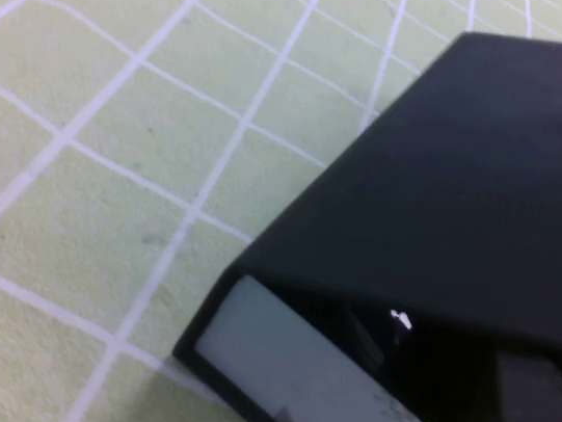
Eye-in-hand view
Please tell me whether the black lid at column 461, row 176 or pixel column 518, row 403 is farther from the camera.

The black lid at column 461, row 176

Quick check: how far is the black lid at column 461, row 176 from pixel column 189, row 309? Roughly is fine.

7 cm

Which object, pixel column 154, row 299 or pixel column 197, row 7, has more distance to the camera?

Pixel column 197, row 7

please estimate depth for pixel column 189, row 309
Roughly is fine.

15 cm

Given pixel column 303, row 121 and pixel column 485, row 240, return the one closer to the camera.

Pixel column 485, row 240

